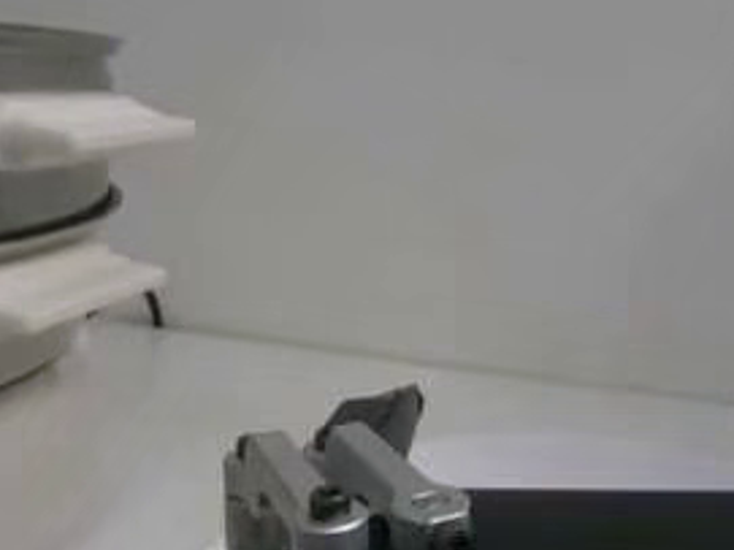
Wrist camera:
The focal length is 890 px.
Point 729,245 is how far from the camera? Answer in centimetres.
About 57.7cm
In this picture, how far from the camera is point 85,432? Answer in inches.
About 16.4in
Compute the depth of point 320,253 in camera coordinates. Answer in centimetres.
About 67.4cm
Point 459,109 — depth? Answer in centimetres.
About 61.7cm
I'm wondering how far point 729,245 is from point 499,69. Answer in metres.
About 0.201m
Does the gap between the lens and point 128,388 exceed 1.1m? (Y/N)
N
